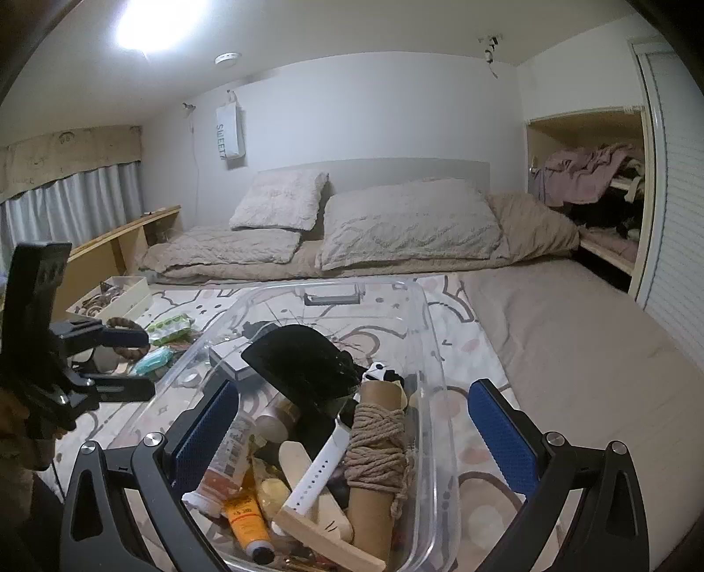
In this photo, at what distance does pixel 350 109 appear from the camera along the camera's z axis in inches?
41.05

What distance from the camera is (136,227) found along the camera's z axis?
991mm

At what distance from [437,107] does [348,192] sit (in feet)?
2.019

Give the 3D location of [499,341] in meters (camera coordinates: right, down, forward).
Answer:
(0.308, 0.082, 0.516)

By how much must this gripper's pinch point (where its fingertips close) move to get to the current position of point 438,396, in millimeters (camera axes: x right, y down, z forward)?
(60, 32, 55)

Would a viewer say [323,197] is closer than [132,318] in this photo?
No

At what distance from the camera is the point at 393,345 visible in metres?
0.567

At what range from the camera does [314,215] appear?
1065 mm

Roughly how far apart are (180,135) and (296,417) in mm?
1633

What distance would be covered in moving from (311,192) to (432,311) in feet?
2.428

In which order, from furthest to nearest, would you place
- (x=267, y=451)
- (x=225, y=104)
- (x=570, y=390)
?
(x=225, y=104), (x=570, y=390), (x=267, y=451)

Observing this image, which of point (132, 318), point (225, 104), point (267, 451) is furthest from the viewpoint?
point (225, 104)

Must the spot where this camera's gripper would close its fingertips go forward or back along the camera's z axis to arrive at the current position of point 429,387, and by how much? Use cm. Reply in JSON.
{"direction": "forward", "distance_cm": 6.6}

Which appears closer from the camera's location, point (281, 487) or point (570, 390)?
point (281, 487)

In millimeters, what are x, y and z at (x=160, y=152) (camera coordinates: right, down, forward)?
(-1172, -913, 1143)

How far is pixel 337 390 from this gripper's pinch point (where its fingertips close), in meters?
0.208

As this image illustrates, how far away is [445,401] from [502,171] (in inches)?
53.69

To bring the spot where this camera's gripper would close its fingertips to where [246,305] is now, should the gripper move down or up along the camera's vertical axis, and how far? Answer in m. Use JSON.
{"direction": "up", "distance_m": 0.032}

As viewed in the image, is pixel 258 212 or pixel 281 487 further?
pixel 258 212

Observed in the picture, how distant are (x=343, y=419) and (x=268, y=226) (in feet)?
3.205

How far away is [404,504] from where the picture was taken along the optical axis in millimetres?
189

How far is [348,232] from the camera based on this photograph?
3.112ft

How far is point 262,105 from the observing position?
1.037 m

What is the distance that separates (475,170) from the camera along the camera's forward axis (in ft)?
3.681

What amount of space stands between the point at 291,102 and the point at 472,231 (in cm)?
103.4

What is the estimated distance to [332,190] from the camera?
48.52 inches

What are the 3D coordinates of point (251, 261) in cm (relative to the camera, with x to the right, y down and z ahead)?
(-39.5, -15.7, 98.0)
